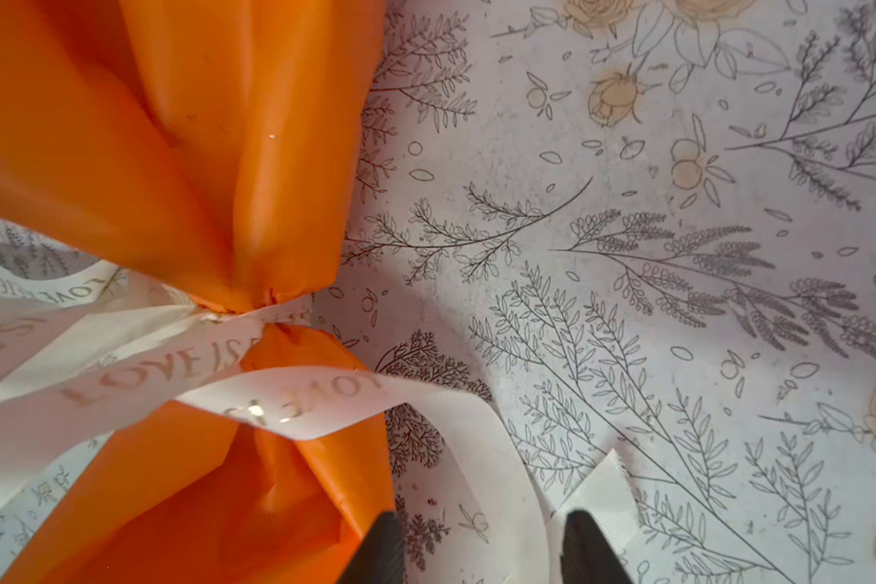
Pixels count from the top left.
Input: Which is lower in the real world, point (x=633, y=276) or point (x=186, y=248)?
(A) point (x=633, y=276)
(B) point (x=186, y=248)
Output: A
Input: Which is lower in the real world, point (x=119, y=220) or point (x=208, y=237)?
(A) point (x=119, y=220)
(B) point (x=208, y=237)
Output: B
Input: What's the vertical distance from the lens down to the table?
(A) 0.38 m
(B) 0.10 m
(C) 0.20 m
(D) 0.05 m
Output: C
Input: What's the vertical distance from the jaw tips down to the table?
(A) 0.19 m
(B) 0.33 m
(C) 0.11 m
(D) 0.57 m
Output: C
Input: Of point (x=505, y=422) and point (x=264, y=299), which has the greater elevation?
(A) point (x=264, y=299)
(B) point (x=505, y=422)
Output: A
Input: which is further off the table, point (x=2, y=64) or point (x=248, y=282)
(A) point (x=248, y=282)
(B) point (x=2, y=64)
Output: B
